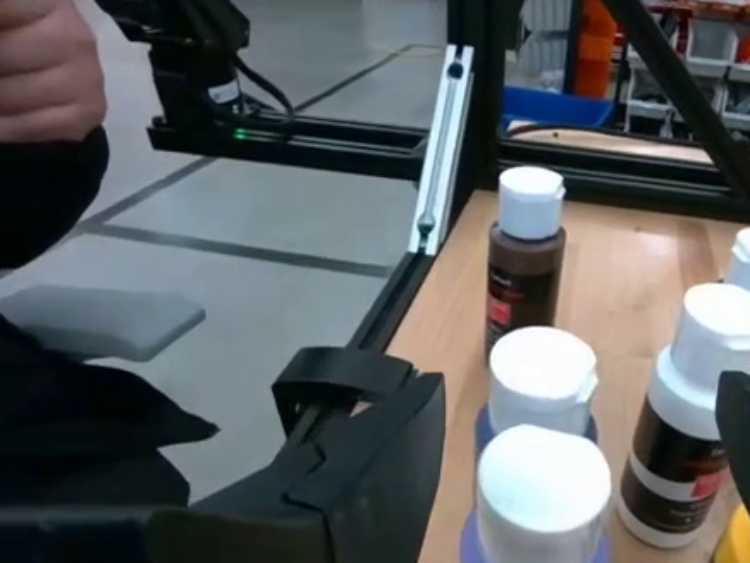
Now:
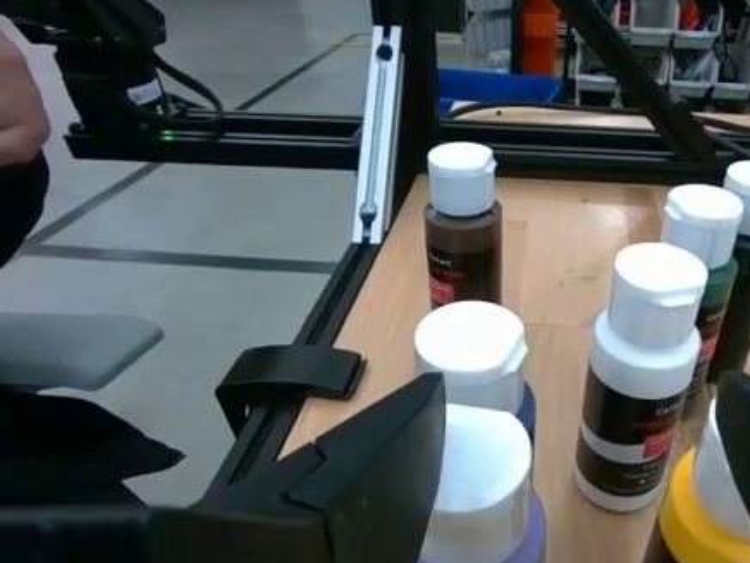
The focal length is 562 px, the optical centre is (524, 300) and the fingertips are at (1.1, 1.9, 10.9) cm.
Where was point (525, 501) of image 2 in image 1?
[598, 530]
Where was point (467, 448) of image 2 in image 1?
[544, 474]
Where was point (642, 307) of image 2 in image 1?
[709, 348]
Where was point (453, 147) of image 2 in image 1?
[525, 171]
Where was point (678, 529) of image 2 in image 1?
out of view
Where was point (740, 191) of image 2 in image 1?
out of view
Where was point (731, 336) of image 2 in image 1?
out of view
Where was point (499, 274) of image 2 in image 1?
[556, 298]
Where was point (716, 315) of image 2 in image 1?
out of view
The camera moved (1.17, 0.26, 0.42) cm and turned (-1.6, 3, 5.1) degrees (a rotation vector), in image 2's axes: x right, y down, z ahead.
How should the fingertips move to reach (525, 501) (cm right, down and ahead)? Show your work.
Same point in image 1: (598, 530)
Lens distortion: small
With the camera's turn undone = (598, 530) rotated by (1.6, -3, -5.1) degrees = (587, 504)
Parallax in x = 587 − 525 = 62 px
Pixels from centre = 587 − 524 = 63 px
Depth = (focal length × move right − pixels from centre × move ahead) ÷ parallax = (562 × 1.17 − 63 × 0.42) ÷ 62 = (657.54 − 26.46) ÷ 62 = 631.08 ÷ 62 = 10.2 cm
Right of the camera = (x − centre x) × depth ÷ focal length = (525 − 524) × 10.2 ÷ 562 = 0.0 cm
Down from the camera = (y − centre y) × depth ÷ focal length = (501 − 300) × 10.2 ÷ 562 = 3.6 cm
From the fingertips = (right, down, depth) − fingertips = (0.0, 3.6, 10.2) − (1.1, 1.9, 10.9) = (-1.1, 1.7, -0.7) cm
Between the fingers? maybe
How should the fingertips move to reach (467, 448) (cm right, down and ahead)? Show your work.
Same point in image 1: (544, 474)
Lens distortion: small
With the camera's turn undone = (544, 474) rotated by (1.6, -3, -5.1) degrees = (529, 456)
Parallax in x = 529 − 467 = 62 px
Pixels from centre = 529 − 524 = 5 px
Depth = (focal length × move right − pixels from centre × move ahead) ÷ parallax = (562 × 1.17 − 5 × 0.42) ÷ 62 = (657.54 − 2.1) ÷ 62 = 655.44 ÷ 62 = 10.6 cm
Right of the camera = (x − centre x) × depth ÷ focal length = (467 − 524) × 10.6 ÷ 562 = -1.1 cm
Down from the camera = (y − centre y) × depth ÷ focal length = (448 − 300) × 10.6 ÷ 562 = 2.8 cm
From the fingertips = (right, down, depth) − fingertips = (-1.1, 2.8, 10.6) − (1.1, 1.9, 10.9) = (-2.2, 0.9, -0.3) cm
Between the fingers? maybe
